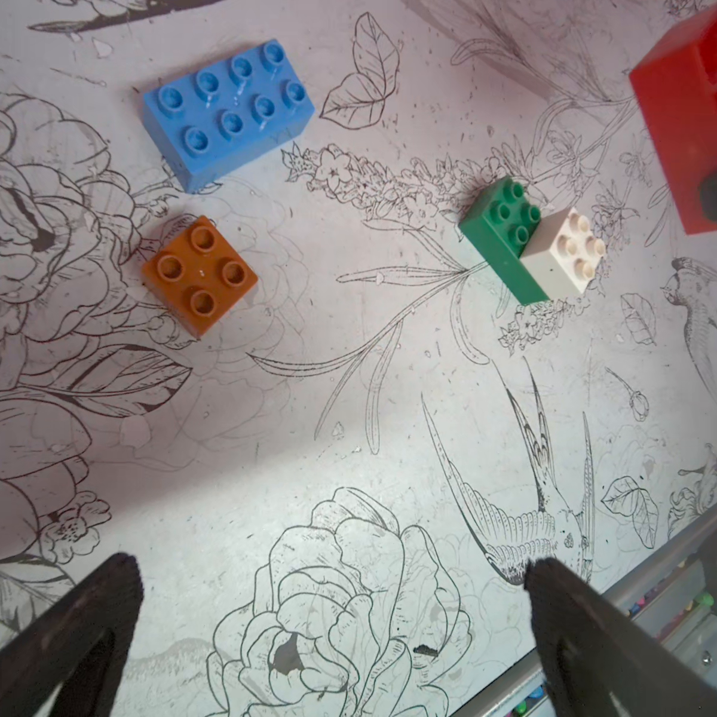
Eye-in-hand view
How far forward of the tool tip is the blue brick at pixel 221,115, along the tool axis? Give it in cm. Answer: around 12 cm
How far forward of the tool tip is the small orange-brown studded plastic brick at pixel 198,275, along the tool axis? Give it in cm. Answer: around 9 cm
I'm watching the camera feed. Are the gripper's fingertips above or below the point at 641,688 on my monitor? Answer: above
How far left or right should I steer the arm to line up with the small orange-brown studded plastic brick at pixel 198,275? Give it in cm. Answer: left: 5 cm
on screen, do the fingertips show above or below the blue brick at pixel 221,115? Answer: below
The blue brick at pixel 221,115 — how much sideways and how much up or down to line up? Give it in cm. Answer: left: 4 cm and up: 9 cm
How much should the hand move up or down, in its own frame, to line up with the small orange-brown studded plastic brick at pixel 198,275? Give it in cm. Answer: up: 4 cm
